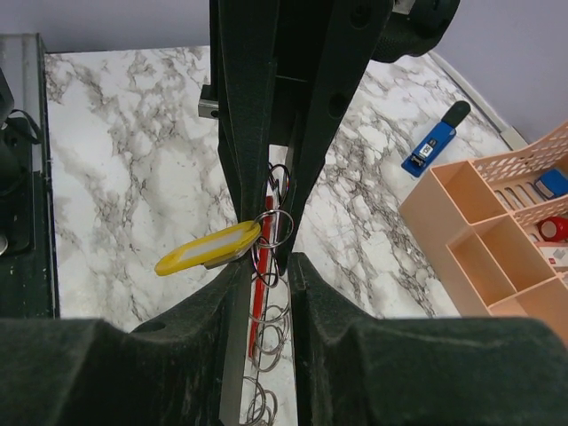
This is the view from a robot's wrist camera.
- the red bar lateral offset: left 0.3 cm
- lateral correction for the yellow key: left 2.1 cm
